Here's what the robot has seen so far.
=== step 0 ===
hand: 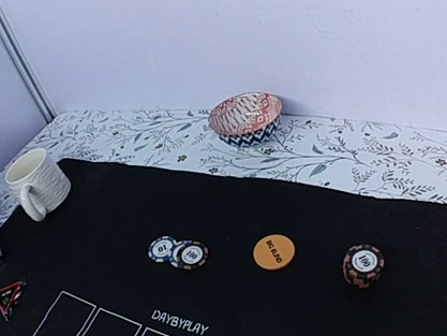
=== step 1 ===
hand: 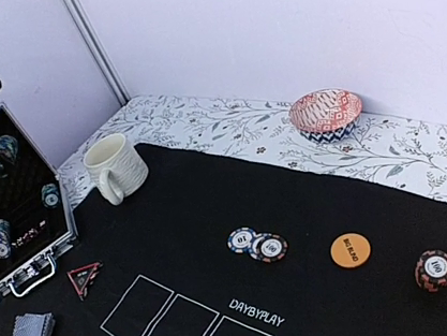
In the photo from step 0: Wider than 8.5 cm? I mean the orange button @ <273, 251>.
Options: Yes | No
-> No
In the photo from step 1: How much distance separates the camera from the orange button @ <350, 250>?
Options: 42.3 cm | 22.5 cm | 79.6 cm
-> 42.3 cm
